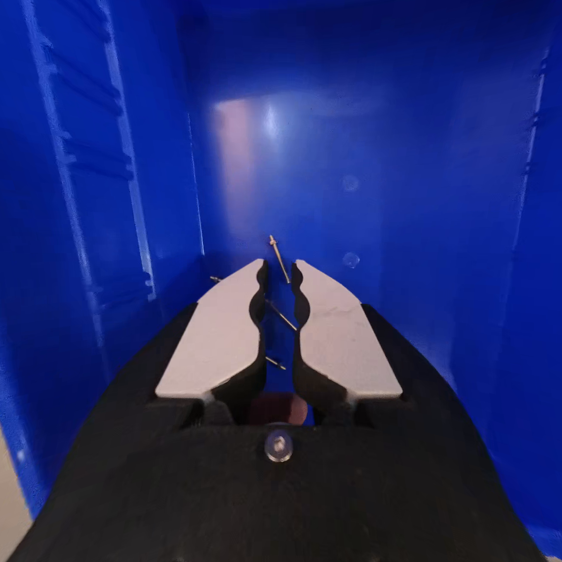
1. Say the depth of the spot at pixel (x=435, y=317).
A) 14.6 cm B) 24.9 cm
A
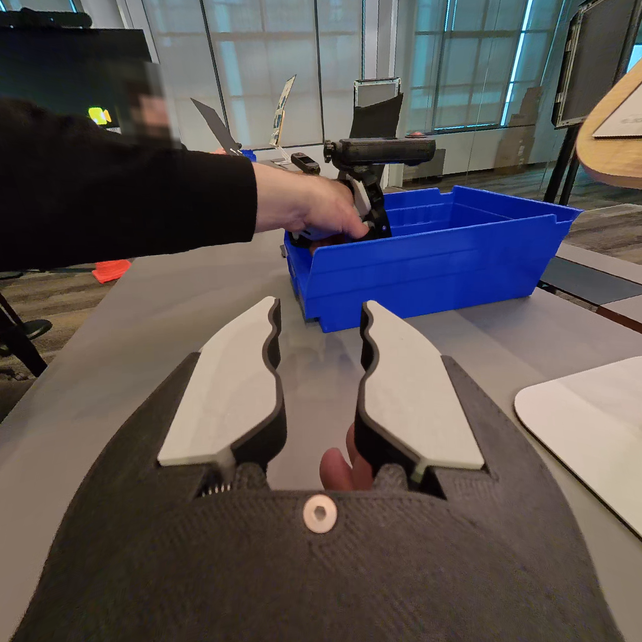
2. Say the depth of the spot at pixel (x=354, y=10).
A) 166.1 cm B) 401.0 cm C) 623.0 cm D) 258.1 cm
B
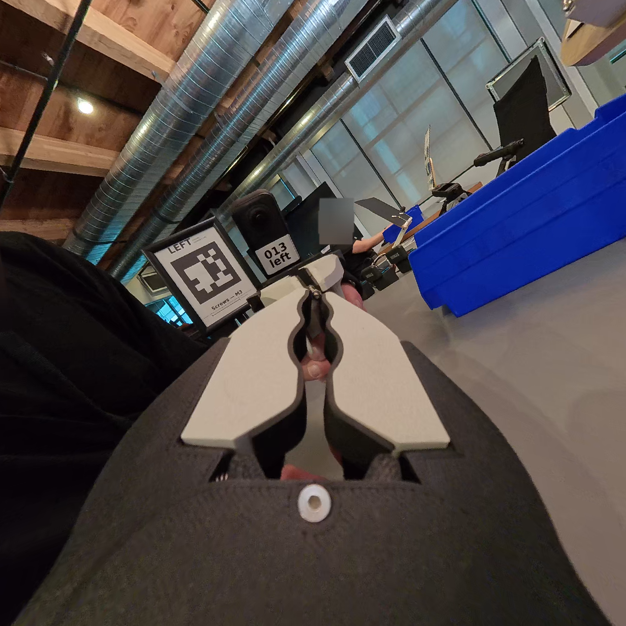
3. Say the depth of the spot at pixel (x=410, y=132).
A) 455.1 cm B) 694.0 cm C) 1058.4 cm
A
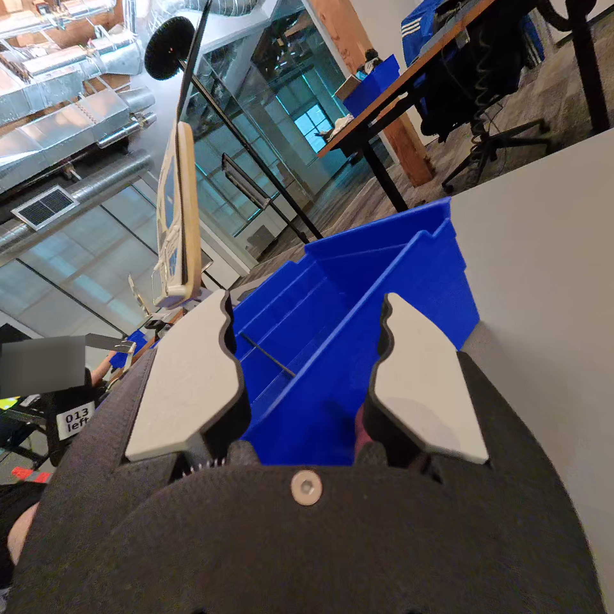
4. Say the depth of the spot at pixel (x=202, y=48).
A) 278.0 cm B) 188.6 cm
A
